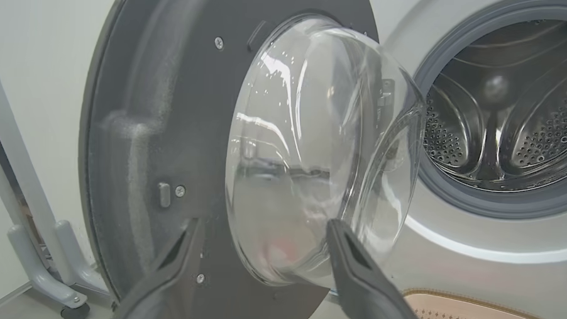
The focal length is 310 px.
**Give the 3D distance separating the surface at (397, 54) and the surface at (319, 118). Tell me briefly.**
~31.6 centimetres

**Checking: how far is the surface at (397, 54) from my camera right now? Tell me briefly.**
It's about 51.2 centimetres away.

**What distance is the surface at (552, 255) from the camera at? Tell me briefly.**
About 48.1 centimetres.

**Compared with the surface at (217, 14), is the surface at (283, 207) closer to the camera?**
No

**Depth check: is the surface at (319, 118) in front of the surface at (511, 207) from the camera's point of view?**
Yes

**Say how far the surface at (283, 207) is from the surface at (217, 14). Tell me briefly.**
14.4 centimetres

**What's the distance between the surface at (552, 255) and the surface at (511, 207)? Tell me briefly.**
Close to 10.3 centimetres.

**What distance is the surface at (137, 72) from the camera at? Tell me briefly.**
The surface at (137, 72) sits about 17.5 centimetres away.

